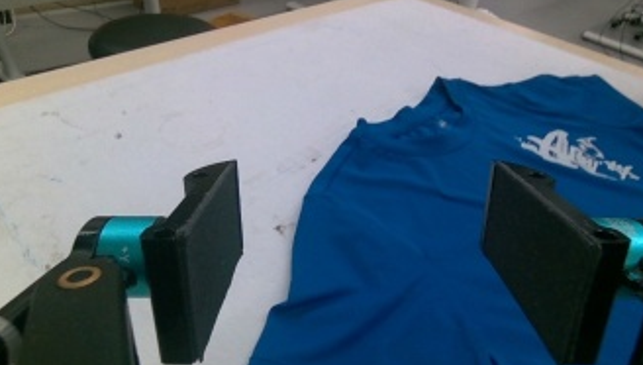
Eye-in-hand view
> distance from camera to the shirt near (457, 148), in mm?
345 mm.
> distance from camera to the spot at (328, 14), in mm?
570 mm.
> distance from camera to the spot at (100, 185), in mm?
283 mm.
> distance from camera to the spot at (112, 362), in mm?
51 mm.
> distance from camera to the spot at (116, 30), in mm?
1035 mm.
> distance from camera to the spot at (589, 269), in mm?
72 mm.
